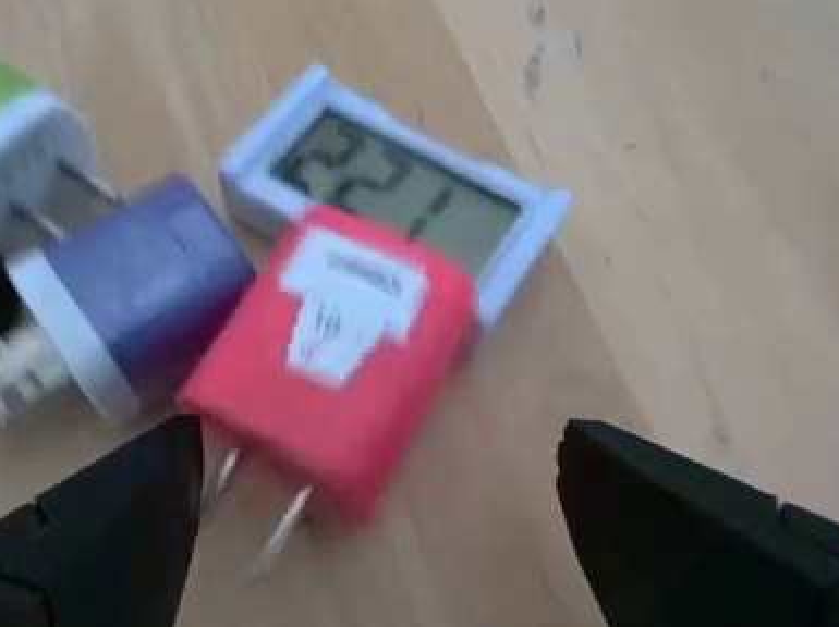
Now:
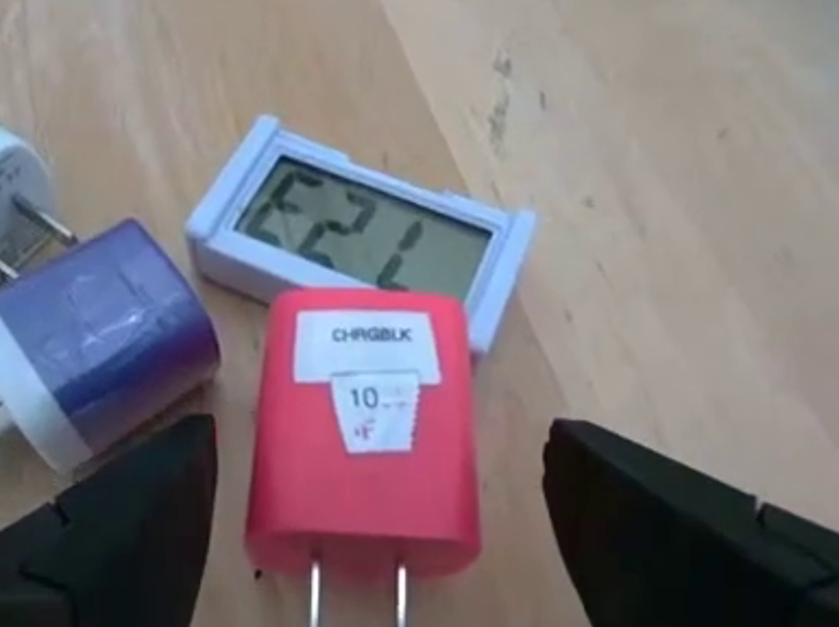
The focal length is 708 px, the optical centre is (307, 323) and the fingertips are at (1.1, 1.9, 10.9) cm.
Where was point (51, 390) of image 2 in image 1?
[104, 343]
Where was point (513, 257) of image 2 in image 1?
[537, 237]
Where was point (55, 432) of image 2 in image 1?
[107, 382]
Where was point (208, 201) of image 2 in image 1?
[242, 147]
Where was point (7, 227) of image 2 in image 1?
[52, 186]
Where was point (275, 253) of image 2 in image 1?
[305, 202]
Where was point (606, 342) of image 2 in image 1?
[647, 286]
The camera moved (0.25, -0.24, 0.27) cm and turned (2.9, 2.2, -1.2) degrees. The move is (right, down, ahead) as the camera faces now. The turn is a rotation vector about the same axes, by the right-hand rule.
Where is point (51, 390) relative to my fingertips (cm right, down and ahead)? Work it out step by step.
Same point in image 1: (104, 343)
Lens distortion: small
Corrected for the turn = (104, 343) rotated by (-2.9, -2.2, 1.2) degrees = (73, 375)
Parallax in x = 73 - 51 = 22 px
Pixels from centre = 73 - 307 = -234 px
Depth = (focal length · move right - pixels from centre · move ahead) / parallax = (708 · 0.25 - (-234) · 0.27) / 22 = (177 - (-63.18)) / 22 = 240.18 / 22 = 10.9 cm
Right of the camera = (x - centre x) · depth / focal length = (51 - 307) · 10.9 / 708 = -3.9 cm
Down from the camera = (y - centre y) · depth / focal length = (390 - 323) · 10.9 / 708 = 1.0 cm
From the fingertips = (right, down, depth) - fingertips = (-3.9, 1.0, 10.9) - (1.1, 1.9, 10.9) = (-5.0, -0.9, 0.0) cm
Is that point where the fingertips would close? no
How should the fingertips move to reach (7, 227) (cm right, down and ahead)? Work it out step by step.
Same point in image 1: (52, 186)
Lens distortion: small
Corrected for the turn = (52, 186) rotated by (-2.9, -2.2, 1.2) degrees = (26, 216)
Parallax in x = 26 - 7 = 19 px
Pixels from centre = 26 - 307 = -281 px
Depth = (focal length · move right - pixels from centre · move ahead) / parallax = (708 · 0.25 - (-281) · 0.27) / 19 = (177 - (-75.87)) / 19 = 252.87 / 19 = 13.3 cm
Right of the camera = (x - centre x) · depth / focal length = (7 - 307) · 13.3 / 708 = -5.6 cm
Down from the camera = (y - centre y) · depth / focal length = (227 - 323) · 13.3 / 708 = -1.8 cm
From the fingertips = (right, down, depth) - fingertips = (-5.6, -1.8, 13.3) - (1.1, 1.9, 10.9) = (-6.7, -3.7, 2.4) cm
Is that point where the fingertips would close? no
